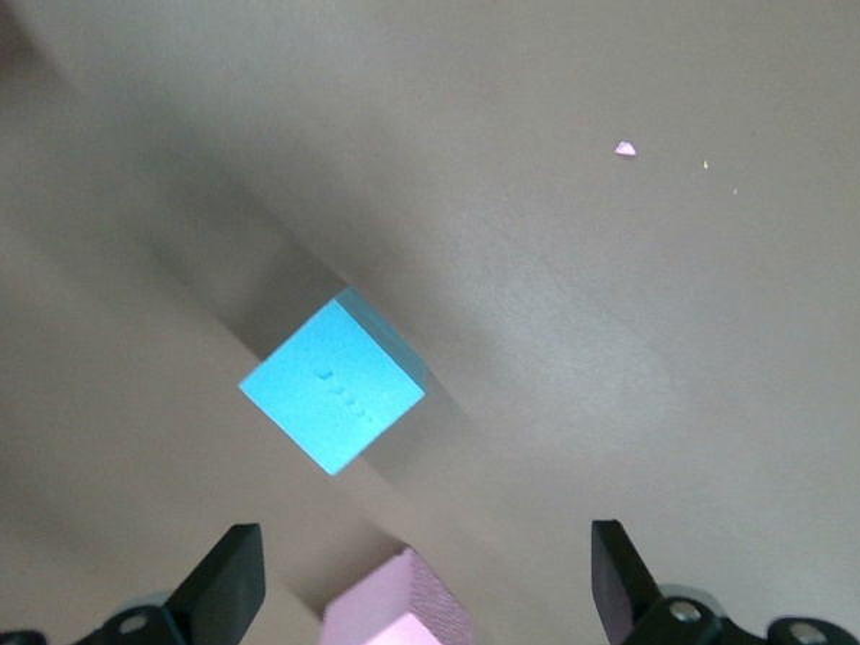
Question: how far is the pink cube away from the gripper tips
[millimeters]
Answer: Around 141 mm.

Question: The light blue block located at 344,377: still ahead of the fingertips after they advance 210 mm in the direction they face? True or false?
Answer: False.

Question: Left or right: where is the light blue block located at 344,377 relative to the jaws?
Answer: Left.

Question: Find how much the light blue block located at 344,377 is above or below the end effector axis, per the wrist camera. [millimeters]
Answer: 27 mm up.

